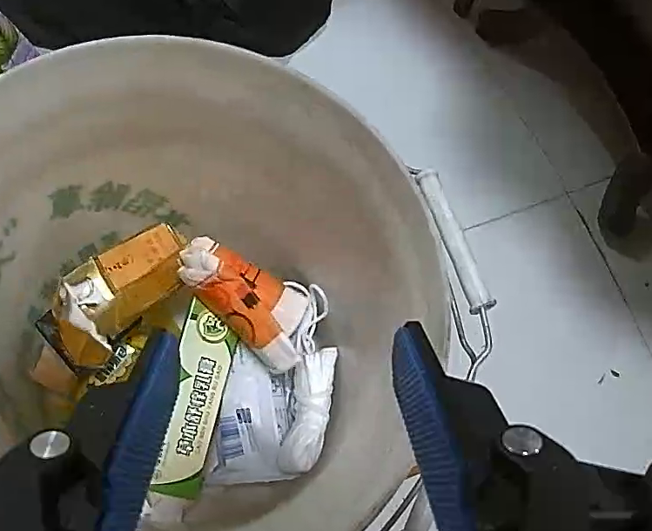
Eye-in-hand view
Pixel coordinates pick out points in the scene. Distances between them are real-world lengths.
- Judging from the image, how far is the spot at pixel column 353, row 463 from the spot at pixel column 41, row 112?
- about 22.8 cm
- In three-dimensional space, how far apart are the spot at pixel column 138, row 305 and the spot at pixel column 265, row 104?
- about 15.9 cm
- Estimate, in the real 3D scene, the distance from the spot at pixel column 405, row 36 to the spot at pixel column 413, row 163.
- about 33.0 cm
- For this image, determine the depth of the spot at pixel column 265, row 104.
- about 23.6 cm
